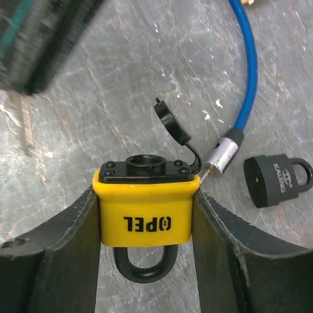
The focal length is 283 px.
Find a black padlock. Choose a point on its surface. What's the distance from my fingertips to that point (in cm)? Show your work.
Where the fingertips would meet: pixel (148, 189), depth ≈ 15.0 cm
Black padlock: pixel (276, 177), depth ≈ 30.6 cm
Ahead = object depth − fingertip depth = 30.6 − 15.0 = 15.6 cm
Right of the fingertips ≈ 13.7 cm
Down from the fingertips ≈ 0.5 cm
Straight-line distance = √(ahead² + right² + down²) = √(15.6² + 13.7² + 0.5²) = 20.8 cm
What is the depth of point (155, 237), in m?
0.131
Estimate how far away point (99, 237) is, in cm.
12.5
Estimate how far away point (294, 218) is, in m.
0.331
